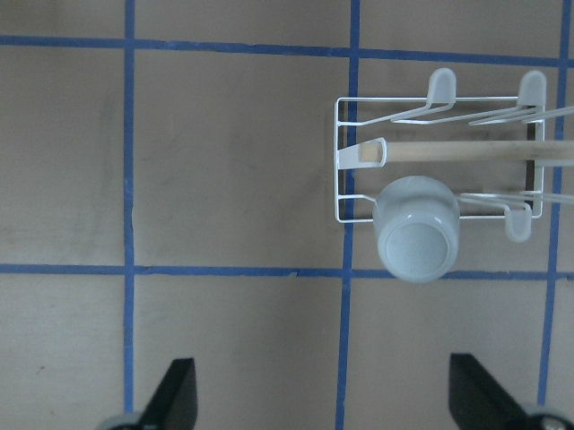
What depth would a depth sensor at the camera report for the spot at <221, 141>?
a. 44.7 cm
b. 28.3 cm
c. 17.9 cm
a.
What depth would a depth sensor at the camera report for the spot at <143, 218>?
a. 44.9 cm
b. 21.3 cm
a.
What depth would a depth sensor at the camera report for the spot at <88, 236>?
a. 31.5 cm
b. 44.8 cm
b.
